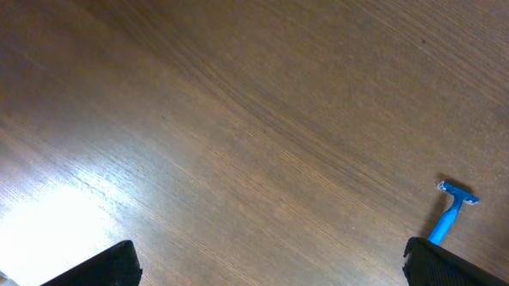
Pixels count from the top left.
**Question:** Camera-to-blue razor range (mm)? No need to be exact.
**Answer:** 308

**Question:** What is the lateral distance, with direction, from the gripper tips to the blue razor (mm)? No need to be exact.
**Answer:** right 208

